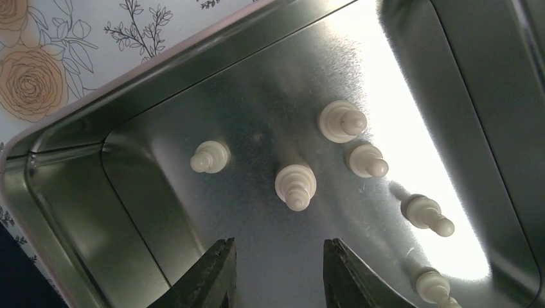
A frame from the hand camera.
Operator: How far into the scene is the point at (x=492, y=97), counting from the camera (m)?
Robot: About 0.120 meters
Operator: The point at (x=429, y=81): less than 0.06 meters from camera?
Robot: No
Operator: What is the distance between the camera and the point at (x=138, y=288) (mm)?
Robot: About 134 millimeters
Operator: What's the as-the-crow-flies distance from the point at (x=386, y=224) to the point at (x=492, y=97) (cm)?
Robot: About 7.5 centimeters
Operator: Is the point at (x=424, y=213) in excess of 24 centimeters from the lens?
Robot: No
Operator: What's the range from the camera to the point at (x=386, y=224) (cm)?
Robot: About 14.2 centimeters
